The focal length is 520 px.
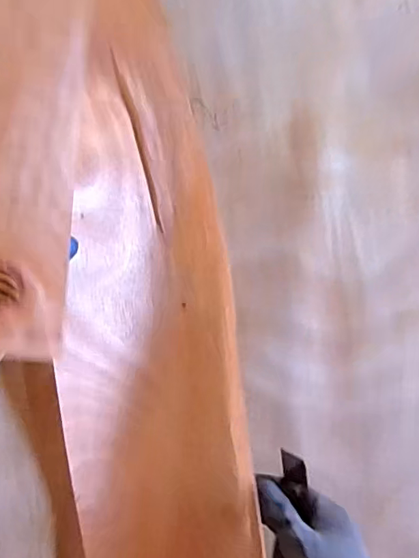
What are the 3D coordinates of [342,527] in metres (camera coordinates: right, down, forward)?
(0.099, 0.192, 0.398)

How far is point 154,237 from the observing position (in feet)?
1.763

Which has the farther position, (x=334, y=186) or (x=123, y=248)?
(x=334, y=186)

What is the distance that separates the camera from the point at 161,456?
46.1 centimetres

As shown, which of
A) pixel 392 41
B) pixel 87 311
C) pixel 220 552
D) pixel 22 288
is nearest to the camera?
pixel 22 288

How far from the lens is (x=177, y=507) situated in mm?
445

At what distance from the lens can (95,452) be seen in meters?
0.458

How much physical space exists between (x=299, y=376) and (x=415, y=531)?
0.179m

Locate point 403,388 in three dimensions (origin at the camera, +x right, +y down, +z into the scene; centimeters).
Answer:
(18.5, 11.2, 54.1)

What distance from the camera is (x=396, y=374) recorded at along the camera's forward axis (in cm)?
54.4

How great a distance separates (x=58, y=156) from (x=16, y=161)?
0.112 ft

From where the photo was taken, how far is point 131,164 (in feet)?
1.814

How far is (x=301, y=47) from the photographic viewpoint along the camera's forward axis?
63.3 centimetres

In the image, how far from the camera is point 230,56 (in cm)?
61.4

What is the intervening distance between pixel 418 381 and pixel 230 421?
203 mm

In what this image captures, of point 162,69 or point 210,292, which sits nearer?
point 210,292

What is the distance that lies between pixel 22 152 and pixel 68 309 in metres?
0.156

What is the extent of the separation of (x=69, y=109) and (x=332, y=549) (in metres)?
0.388

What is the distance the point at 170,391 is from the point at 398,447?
230mm

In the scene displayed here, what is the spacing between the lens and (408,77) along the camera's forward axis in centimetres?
63.3

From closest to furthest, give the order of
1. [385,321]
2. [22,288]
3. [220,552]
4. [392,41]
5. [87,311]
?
[22,288] < [220,552] < [87,311] < [385,321] < [392,41]

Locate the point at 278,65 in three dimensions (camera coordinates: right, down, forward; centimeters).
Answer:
(6.8, -22.9, 62.1)

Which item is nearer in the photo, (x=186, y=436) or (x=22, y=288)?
(x=22, y=288)
